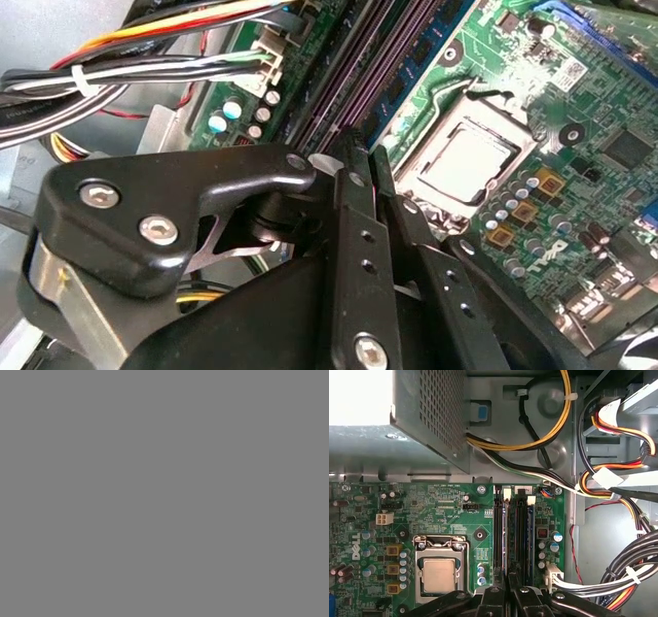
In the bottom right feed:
### open gripper how much for the processor socket at (438, 573) in centimetres? Digits only.
3.1

### Distance of the green motherboard at (446, 508) from the lens in centimetres? Digits only.
19.6

### what is distance of the processor socket at (438, 573) to the camera
Use centimetres. Digits only.
19.0

